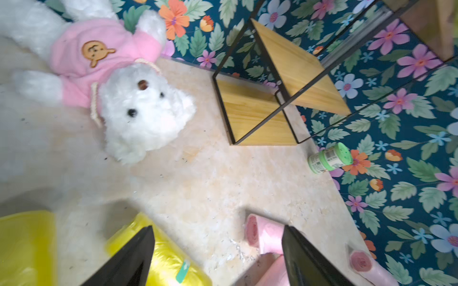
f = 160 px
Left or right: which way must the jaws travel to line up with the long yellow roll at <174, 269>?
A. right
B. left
B. left
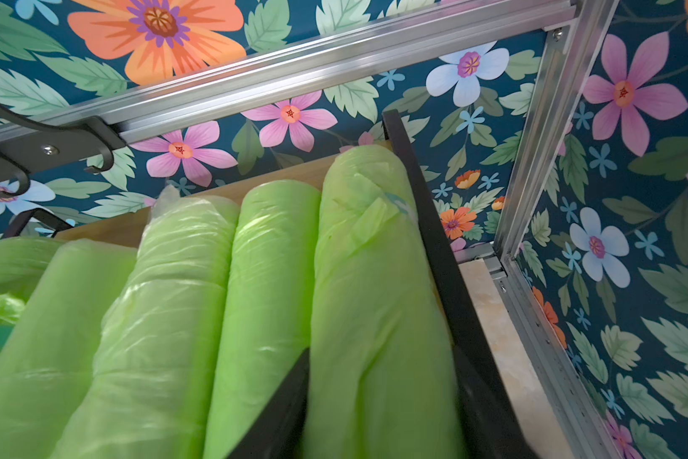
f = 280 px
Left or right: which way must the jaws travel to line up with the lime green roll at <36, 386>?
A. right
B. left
B. left
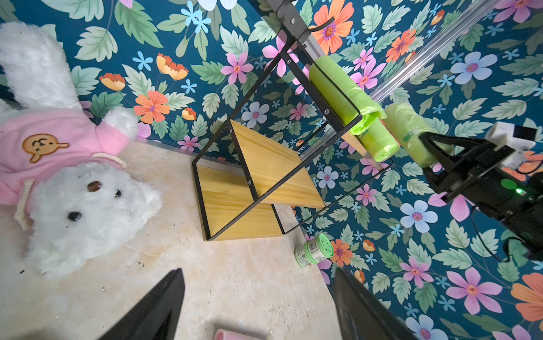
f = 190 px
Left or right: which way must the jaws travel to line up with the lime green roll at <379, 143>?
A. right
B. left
A. right
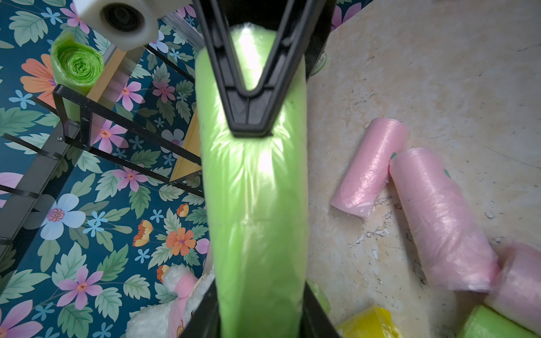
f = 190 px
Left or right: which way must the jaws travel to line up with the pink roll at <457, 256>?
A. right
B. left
A. right
